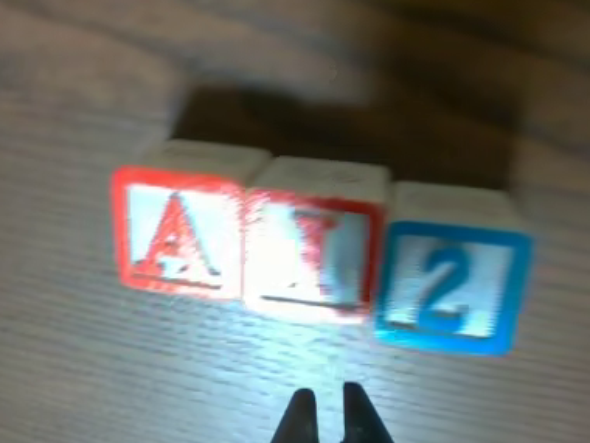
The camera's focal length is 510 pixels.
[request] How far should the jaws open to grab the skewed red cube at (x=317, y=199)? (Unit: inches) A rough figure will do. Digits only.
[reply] 1
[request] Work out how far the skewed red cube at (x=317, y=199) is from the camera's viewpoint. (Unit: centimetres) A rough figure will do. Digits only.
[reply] 10
